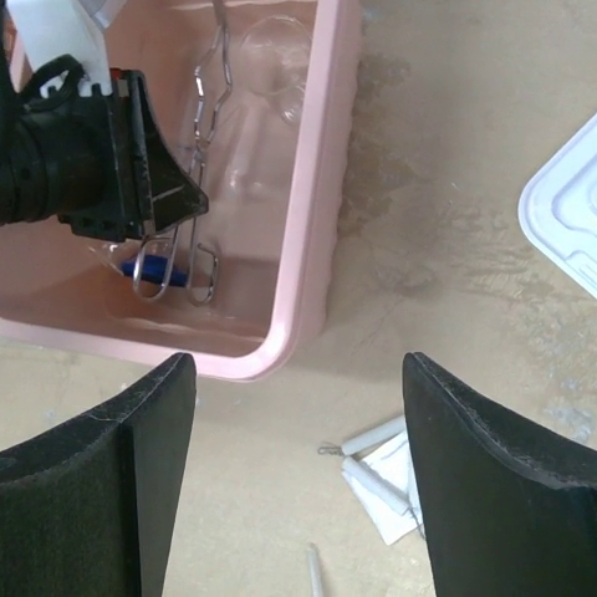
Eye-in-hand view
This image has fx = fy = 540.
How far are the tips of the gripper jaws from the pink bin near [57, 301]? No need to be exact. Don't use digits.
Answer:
twenty-nine centimetres
